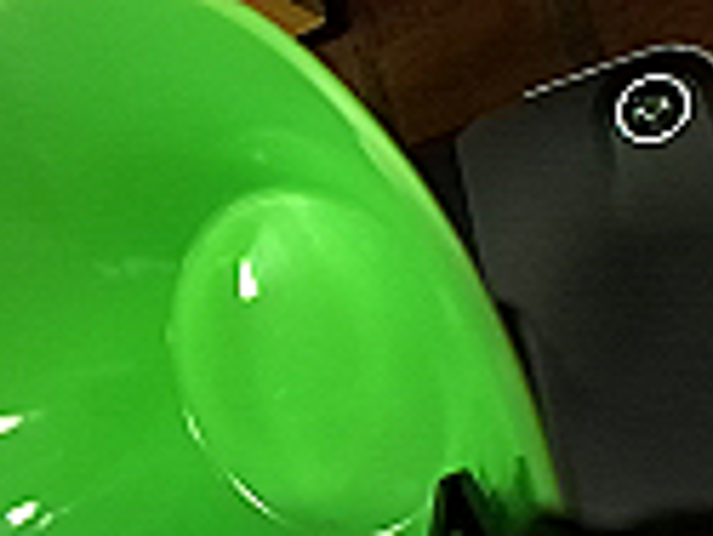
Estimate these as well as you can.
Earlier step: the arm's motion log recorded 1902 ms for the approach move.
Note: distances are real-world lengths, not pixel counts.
**Question:** From point (305,384), how far is point (510,407)? A rough figure will do. Use a full sentence.
**Answer:** A straight line from point (305,384) to point (510,407) would be 9 centimeters long.

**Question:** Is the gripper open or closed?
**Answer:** Can't tell from this view.

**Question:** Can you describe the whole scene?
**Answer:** A shiny bright green container, seen from above and apparently empty, fills much of the left and middle of the view. To its right is a dark grey object with a white ring near its top, and a brown surface shows behind them. A small dark shape sticks up at the bottom edge.

**Question:** What's the straight distance from point (413,430) over to point (578,402)? A rough figure will do. Tell me briefly.
**Answer:** Straight-line distance, point (413,430) to point (578,402): 33 centimeters.

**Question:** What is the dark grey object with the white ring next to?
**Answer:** It is next to the shiny green container.

**Question:** Give me the depth of the lime green bowl at pixel (179,287). A rough figure will do. Use a full sentence.
**Answer:** The camera is separated from the lime green bowl at pixel (179,287) by 18 centimeters.

**Question:** In this photo, does point (675,310) lie less than 18 centimeters from the point the shot was taken from? True or false?
**Answer:** false

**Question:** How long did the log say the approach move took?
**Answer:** The log recorded 1902 ms for the approach move.

